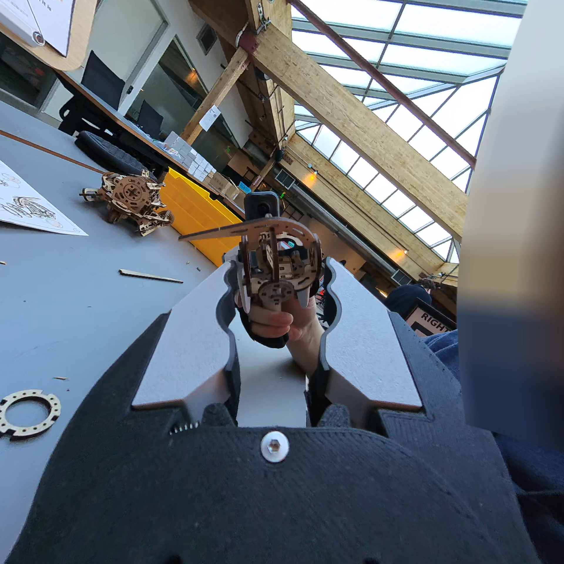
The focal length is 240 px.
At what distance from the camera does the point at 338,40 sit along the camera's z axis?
12.792 feet

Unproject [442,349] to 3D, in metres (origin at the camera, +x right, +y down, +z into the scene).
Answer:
(0.236, 0.099, 0.348)

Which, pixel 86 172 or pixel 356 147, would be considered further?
pixel 356 147

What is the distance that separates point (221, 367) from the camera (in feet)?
0.232

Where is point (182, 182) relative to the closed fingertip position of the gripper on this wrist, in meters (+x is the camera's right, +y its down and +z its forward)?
(-0.221, -0.208, 0.375)

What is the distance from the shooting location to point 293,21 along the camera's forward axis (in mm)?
4613

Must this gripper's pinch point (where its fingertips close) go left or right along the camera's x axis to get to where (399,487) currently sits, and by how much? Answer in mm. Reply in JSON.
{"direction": "right", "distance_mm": 22}

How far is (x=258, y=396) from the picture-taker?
0.269m

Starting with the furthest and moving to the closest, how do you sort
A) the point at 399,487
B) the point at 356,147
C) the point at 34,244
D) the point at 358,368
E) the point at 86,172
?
the point at 356,147, the point at 86,172, the point at 34,244, the point at 358,368, the point at 399,487

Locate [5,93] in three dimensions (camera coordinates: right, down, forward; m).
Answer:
(-3.520, -2.392, 3.008)

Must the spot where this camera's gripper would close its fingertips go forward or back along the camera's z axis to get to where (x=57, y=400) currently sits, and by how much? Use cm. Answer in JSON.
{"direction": "back", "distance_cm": 2.0}

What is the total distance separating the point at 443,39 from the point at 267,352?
6645 mm

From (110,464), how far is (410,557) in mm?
59

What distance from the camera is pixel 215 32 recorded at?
480.1 centimetres

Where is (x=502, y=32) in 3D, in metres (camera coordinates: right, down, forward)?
(3.640, -4.115, 3.902)

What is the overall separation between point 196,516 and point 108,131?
3076mm

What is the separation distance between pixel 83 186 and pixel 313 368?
487 mm

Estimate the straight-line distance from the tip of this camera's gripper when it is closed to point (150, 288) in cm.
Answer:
21.5

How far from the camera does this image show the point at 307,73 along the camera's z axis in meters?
4.014

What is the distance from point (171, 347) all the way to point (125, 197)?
14.81 inches

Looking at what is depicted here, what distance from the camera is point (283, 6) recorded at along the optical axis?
400.3cm

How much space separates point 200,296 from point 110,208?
35.0 cm

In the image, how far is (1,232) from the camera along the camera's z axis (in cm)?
20.3

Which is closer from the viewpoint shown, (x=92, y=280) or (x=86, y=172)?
(x=92, y=280)

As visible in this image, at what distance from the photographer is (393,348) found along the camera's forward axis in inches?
3.03

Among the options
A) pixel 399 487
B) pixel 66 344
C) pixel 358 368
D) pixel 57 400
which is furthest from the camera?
pixel 66 344

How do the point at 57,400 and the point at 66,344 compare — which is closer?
the point at 57,400
